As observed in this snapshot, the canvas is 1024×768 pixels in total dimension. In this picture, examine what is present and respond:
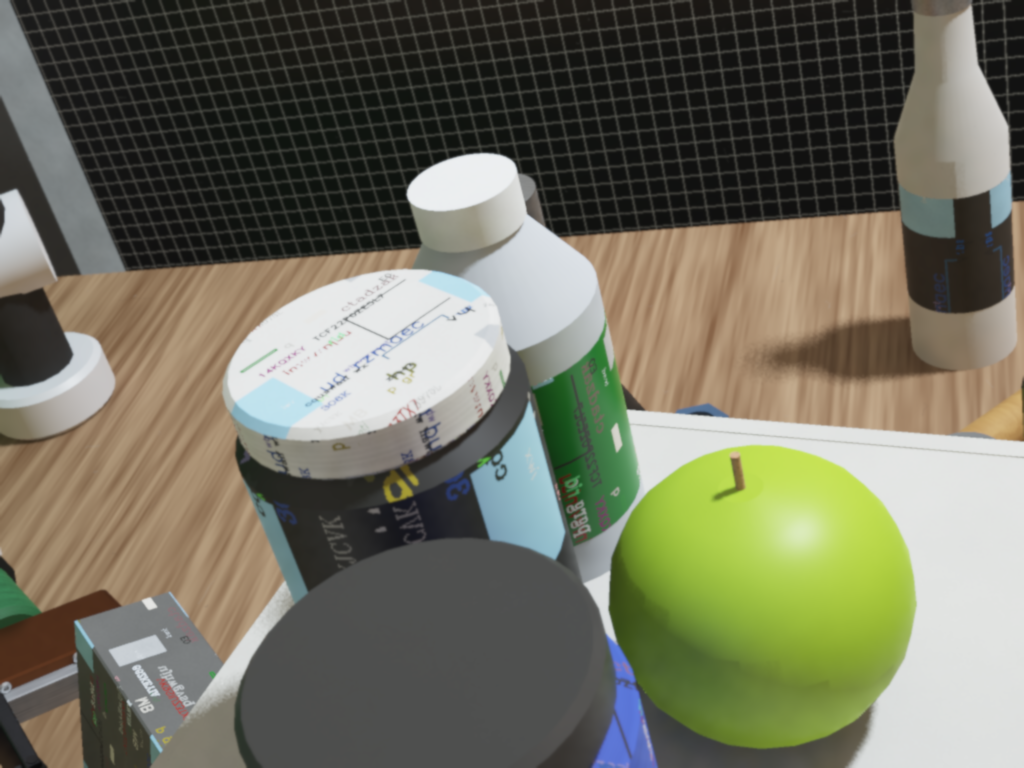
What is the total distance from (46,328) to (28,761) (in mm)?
479

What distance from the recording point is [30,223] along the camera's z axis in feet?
3.287

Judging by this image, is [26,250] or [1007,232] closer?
[1007,232]

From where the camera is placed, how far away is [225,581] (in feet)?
2.894

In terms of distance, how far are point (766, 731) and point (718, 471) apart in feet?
0.206

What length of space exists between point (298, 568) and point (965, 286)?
58.4 cm

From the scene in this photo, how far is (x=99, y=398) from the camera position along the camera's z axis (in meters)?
1.060

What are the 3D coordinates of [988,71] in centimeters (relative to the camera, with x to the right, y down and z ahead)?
(37.8, -24.8, 121.2)

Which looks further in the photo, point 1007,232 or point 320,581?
point 1007,232

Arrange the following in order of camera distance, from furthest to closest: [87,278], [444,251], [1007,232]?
[87,278]
[1007,232]
[444,251]

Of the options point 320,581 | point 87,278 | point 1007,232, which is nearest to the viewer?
point 320,581

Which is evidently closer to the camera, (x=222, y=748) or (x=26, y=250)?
(x=222, y=748)

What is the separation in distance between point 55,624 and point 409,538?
1.281 ft

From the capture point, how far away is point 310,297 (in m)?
0.384

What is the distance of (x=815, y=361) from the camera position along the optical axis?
0.927 meters

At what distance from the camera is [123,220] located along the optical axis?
1497 mm

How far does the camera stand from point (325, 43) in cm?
132.9

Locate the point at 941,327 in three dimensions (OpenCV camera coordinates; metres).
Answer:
(0.246, -0.032, 0.876)

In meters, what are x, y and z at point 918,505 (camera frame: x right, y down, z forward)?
(0.120, 0.036, 0.451)

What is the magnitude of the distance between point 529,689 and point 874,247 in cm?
79.2

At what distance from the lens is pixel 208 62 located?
136.7cm

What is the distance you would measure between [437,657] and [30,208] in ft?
10.042

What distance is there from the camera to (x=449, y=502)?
347 mm
